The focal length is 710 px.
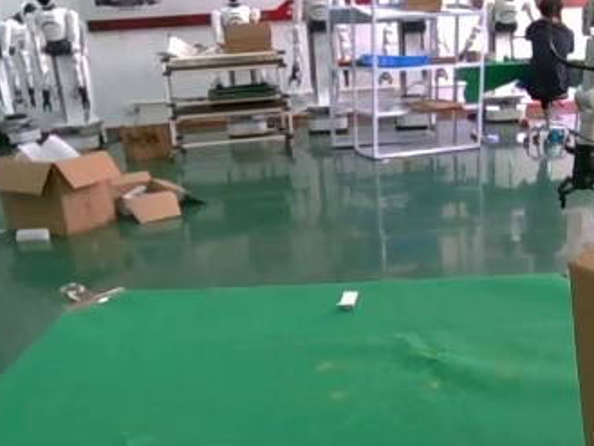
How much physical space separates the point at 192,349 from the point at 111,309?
172 mm

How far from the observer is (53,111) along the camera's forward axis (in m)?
6.085

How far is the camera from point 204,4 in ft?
20.811

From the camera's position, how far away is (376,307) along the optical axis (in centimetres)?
83.8

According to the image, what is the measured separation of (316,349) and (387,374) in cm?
9.9

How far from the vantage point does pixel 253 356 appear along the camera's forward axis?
749mm

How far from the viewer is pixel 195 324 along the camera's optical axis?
2.762 ft

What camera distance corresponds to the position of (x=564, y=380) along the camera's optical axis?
630mm

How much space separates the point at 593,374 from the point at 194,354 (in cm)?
56.0

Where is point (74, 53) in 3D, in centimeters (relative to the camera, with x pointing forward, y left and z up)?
(593.9, 173.8, 132.9)

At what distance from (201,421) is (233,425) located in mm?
32

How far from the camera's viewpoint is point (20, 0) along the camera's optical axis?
6.280 m

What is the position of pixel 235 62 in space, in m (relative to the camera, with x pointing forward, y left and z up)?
(5.580, 0.451, 1.209)

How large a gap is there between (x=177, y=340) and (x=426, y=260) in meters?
2.411

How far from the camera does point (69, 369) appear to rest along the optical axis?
2.479ft

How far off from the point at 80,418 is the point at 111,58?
616.8 cm

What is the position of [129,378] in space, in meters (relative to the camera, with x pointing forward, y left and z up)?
(0.722, 0.167, -0.157)

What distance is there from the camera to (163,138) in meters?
5.846
